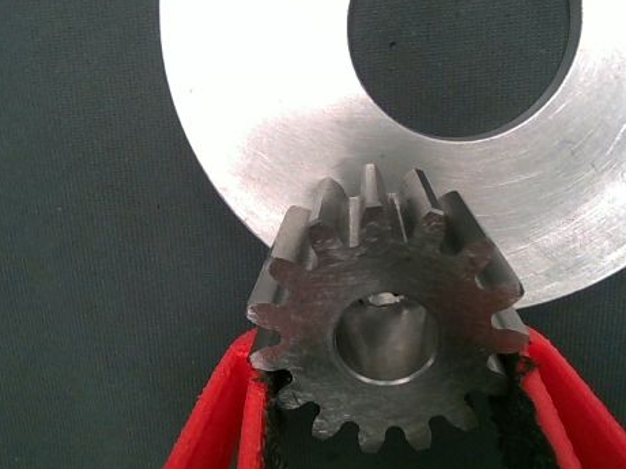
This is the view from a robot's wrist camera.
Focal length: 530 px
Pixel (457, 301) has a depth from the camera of 7.5 cm.
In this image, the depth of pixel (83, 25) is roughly 12.4 cm.
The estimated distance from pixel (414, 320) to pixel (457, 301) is 1.4 cm.
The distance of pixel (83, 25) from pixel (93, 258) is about 5.8 cm.
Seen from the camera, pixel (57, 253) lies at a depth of 14.1 cm.
